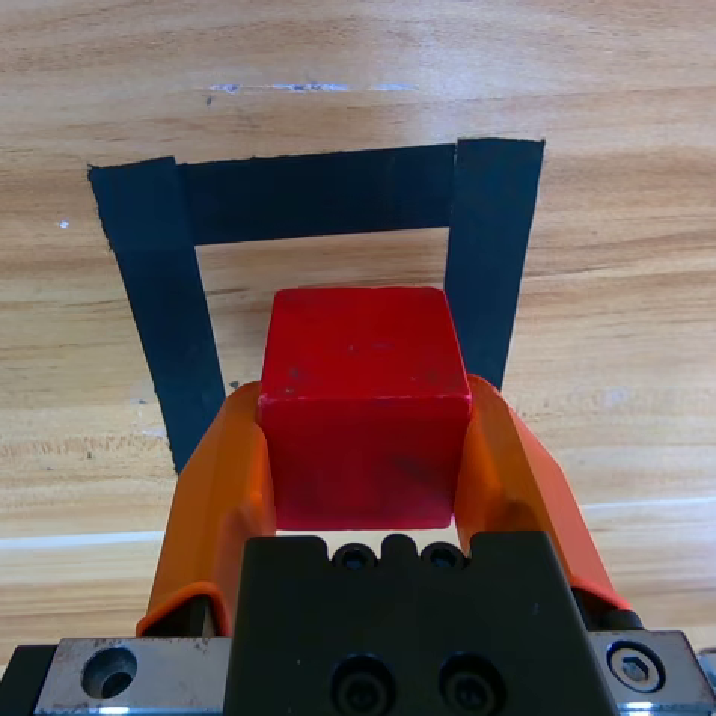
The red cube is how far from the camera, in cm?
~11.1 cm

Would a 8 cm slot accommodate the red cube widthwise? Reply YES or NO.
YES

